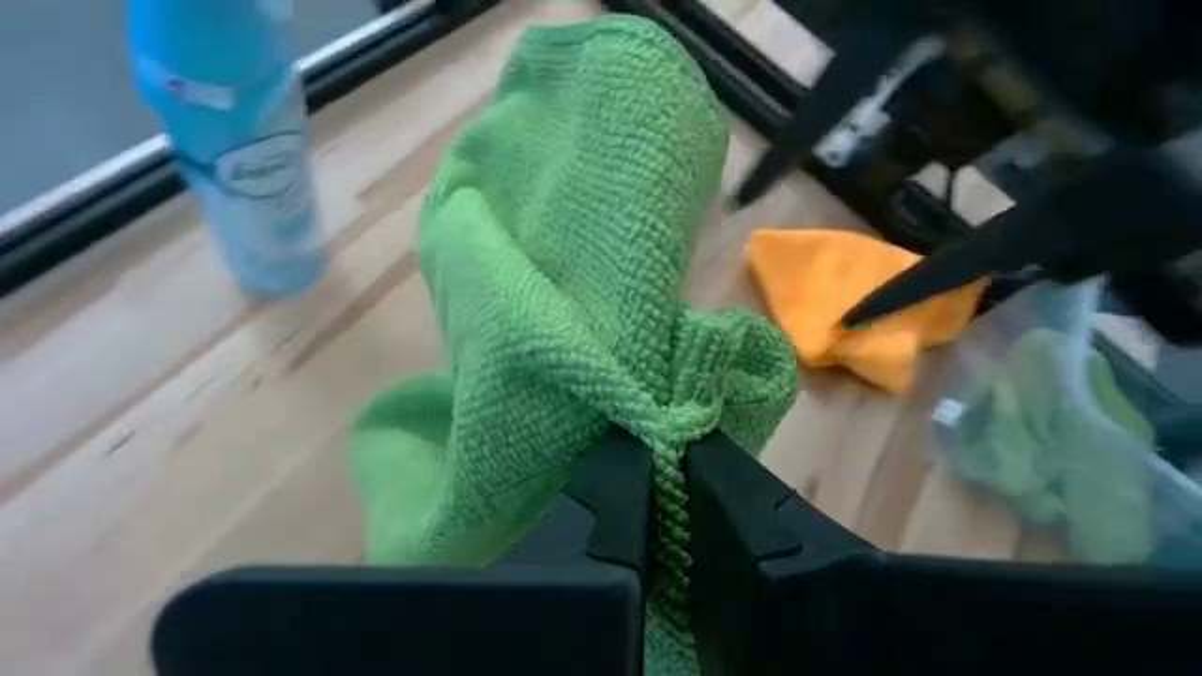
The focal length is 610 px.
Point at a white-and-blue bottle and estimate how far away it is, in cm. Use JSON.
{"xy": [218, 83], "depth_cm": 23.1}
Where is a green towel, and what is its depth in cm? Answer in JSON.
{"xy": [570, 198], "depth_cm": 12.5}
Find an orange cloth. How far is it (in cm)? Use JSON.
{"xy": [819, 269], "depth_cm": 49.3}
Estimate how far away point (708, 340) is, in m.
0.103
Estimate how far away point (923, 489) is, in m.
0.480
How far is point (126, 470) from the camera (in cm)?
32.6
